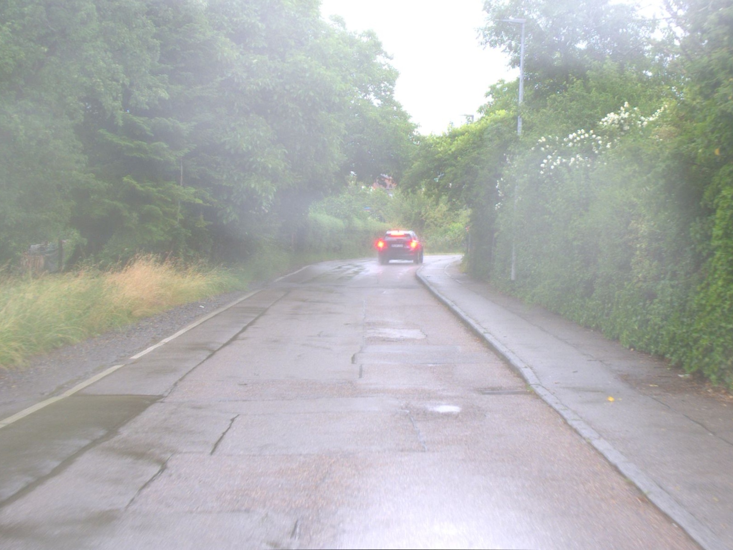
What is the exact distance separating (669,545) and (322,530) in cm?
183

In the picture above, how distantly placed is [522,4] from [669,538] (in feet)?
98.1

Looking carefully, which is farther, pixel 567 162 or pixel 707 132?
pixel 567 162

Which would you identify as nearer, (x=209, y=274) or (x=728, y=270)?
(x=728, y=270)

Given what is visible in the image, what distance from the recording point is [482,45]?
37.6m

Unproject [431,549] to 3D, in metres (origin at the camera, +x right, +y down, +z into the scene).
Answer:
(0.32, 1.36, 7.82)

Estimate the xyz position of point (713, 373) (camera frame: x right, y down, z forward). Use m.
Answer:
(3.55, 1.00, 16.00)

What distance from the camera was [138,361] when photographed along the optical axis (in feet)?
63.8

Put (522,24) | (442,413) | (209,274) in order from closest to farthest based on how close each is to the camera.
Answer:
(442,413), (522,24), (209,274)

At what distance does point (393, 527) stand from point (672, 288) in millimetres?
10313

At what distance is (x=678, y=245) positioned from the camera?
17813mm

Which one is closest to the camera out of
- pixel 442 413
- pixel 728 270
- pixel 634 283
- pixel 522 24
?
pixel 442 413

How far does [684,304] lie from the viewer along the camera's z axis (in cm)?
1744

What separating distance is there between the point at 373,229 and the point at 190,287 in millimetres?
47506

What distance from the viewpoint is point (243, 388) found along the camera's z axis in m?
16.3

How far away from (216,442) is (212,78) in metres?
30.5

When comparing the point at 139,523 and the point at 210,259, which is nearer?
the point at 139,523

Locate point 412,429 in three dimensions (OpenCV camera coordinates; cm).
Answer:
(37, 122, 1250)

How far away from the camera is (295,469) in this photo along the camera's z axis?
409 inches

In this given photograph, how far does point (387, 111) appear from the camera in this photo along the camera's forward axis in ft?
195

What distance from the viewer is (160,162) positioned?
38.8 meters

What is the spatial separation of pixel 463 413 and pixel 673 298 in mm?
5133

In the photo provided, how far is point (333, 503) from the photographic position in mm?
9104
